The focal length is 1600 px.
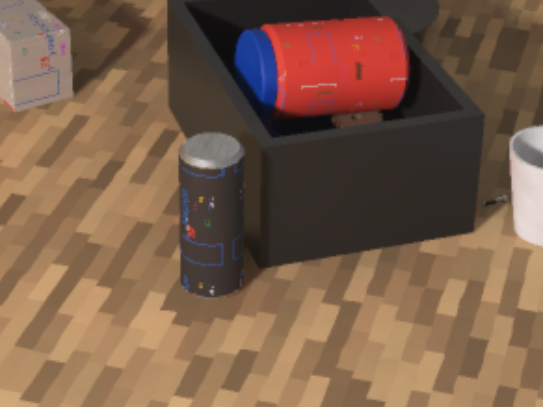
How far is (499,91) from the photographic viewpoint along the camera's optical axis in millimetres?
1651

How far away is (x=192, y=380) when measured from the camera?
4.074 feet

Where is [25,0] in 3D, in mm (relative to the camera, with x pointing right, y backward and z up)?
(-252, -1635, 208)

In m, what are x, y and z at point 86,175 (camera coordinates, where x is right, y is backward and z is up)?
(-0.173, -1.496, 0.026)

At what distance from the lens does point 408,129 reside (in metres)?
1.34

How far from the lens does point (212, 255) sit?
130.4 centimetres

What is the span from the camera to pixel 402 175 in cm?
136.7

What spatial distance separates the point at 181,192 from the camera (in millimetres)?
1290

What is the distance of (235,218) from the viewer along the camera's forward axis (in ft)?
4.25

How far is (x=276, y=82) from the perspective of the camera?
1.39 metres

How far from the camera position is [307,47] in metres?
1.40

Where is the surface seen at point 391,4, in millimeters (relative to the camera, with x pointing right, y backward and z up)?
(136, -1817, 226)
